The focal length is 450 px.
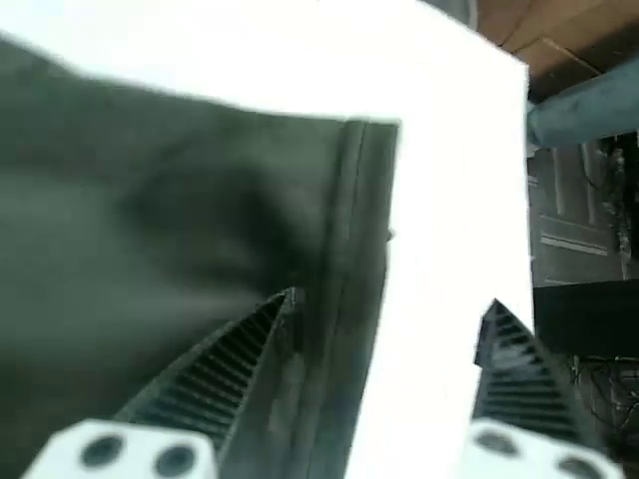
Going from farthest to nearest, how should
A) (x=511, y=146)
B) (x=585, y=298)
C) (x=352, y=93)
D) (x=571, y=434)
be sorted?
(x=585, y=298), (x=511, y=146), (x=352, y=93), (x=571, y=434)

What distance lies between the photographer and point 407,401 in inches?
9.89

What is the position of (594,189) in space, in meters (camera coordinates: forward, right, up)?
(1.668, 0.976, 0.187)

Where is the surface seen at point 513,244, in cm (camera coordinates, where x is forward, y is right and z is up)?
(32.2, 13.1, -0.4)

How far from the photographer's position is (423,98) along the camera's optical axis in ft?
0.97

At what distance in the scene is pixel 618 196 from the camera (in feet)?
5.76

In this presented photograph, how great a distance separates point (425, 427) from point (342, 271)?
4.66 inches

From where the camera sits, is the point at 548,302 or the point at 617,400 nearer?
the point at 548,302

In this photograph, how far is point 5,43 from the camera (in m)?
0.17

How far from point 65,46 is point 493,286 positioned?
0.27 metres

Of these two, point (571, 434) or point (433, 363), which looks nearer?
point (571, 434)

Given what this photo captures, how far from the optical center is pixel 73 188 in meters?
0.17

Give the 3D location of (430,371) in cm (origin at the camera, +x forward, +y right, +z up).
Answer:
(26.3, 5.9, -7.7)

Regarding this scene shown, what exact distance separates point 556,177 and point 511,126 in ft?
4.51

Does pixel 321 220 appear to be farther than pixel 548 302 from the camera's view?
No

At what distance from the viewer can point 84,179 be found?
0.17m

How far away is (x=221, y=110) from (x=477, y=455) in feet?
0.57

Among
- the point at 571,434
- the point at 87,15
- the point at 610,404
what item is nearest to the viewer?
the point at 571,434

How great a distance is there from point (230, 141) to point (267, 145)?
1.7cm

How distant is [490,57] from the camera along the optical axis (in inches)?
13.38

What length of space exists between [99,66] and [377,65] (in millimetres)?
158

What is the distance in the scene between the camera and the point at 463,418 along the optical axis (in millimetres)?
271

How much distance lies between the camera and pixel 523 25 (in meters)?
1.31
